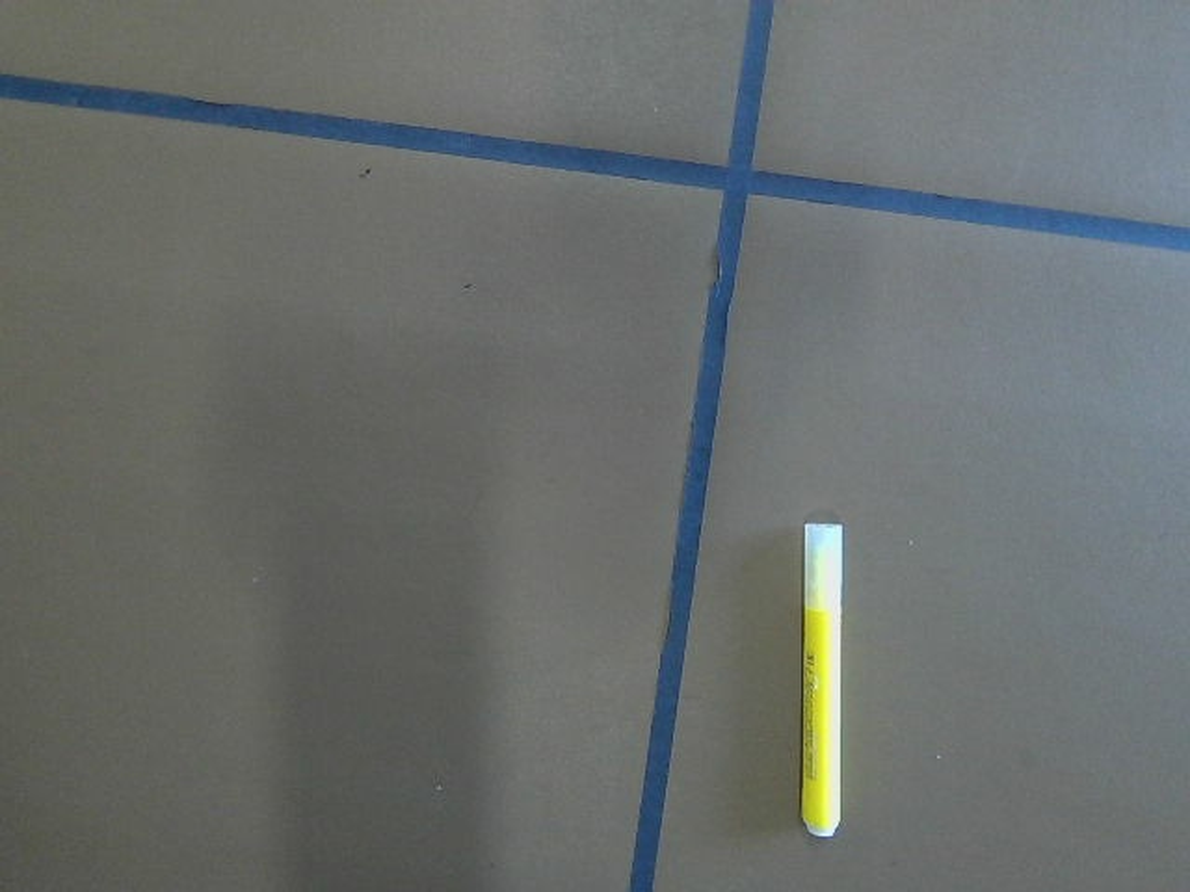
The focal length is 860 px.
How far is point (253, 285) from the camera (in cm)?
37.3
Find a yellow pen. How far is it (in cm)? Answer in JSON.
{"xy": [824, 537], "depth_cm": 37.2}
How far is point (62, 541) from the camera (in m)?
0.38
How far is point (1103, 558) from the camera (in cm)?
37.4
